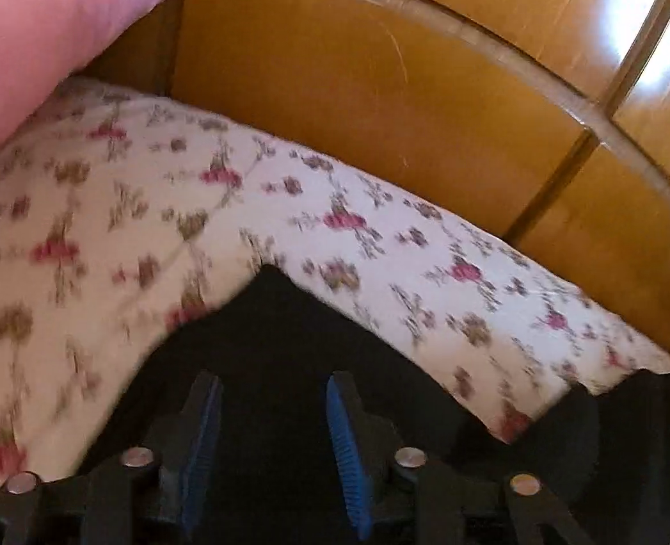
Say which is more distant from the camera: the wooden headboard at pixel 346,73 or point 87,328. Reply in plain English.
I'd go with the wooden headboard at pixel 346,73.

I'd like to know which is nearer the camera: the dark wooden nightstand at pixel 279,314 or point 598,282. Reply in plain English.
I can't spot any dark wooden nightstand.

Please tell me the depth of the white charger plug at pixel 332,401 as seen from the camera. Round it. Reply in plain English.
There isn't a white charger plug in this view.

Tell me which of the flowered bedspread at pixel 58,240 and point 587,362 sits nearer to the lens. Reply in plain English.
Should be the flowered bedspread at pixel 58,240.

